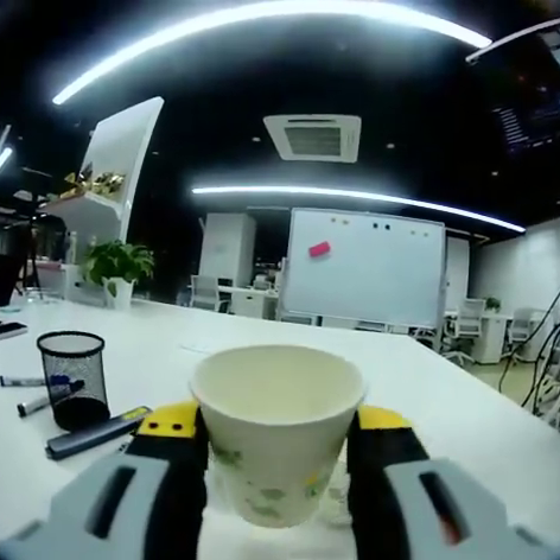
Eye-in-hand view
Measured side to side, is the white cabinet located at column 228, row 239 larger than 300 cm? No
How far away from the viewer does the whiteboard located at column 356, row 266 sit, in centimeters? 130.2 cm or so.
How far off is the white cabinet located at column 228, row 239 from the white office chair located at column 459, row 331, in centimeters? I'd say 534.5 cm.
